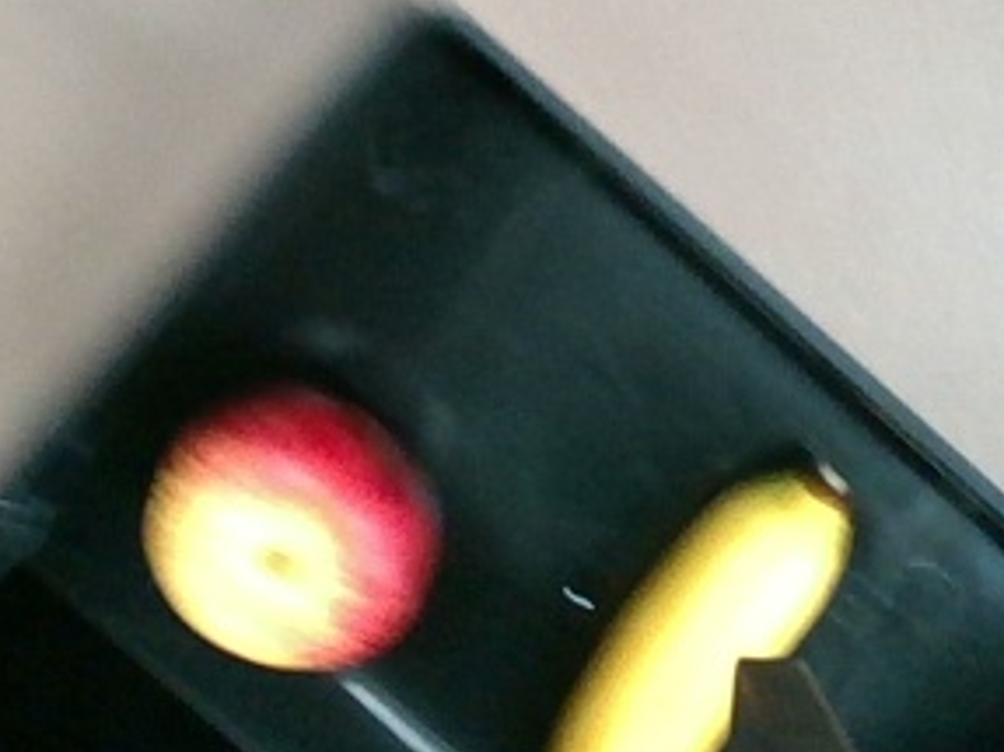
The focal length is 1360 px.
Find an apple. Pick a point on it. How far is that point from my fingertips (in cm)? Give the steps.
Where the fingertips would meet: at (331, 730), depth ~ 16.4 cm
Apple: at (295, 529), depth ~ 36.2 cm
Ahead = object depth - fingertip depth = 36.2 - 16.4 = 19.8 cm
Right of the fingertips ~ -2.2 cm
Down from the fingertips ~ 2.1 cm
Total distance = sqrt(ahead**2 + right**2 + down**2) = sqrt(19.8**2 + (-2.2)**2 + 2.1**2) = 20.0 cm
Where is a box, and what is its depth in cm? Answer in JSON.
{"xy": [582, 292], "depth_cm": 40.8}
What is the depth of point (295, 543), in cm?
36.2
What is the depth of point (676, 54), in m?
0.396
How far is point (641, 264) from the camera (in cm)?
40.5
